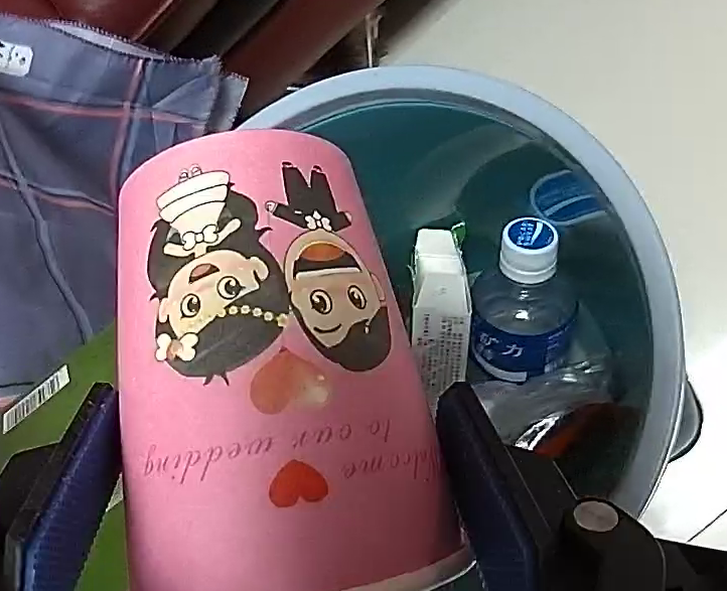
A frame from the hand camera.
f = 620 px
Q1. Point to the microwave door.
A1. Not in view

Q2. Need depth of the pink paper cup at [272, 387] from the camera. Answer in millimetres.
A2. 92mm

